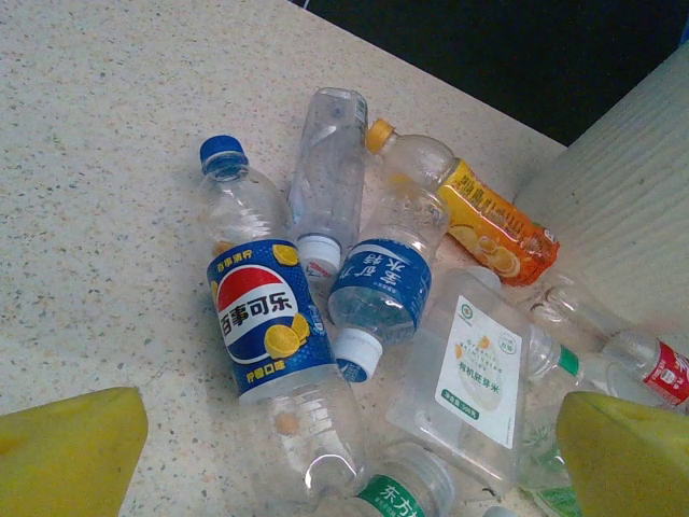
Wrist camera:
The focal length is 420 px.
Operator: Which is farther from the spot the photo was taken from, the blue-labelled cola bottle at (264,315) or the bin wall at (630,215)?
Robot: bin wall
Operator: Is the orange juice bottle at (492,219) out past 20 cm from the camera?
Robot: yes
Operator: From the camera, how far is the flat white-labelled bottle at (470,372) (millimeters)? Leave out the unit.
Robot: 271
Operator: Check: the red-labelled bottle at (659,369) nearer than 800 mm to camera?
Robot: yes
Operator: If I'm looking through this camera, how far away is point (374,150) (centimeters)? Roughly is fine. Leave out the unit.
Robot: 39
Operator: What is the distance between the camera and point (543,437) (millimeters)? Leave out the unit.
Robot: 306
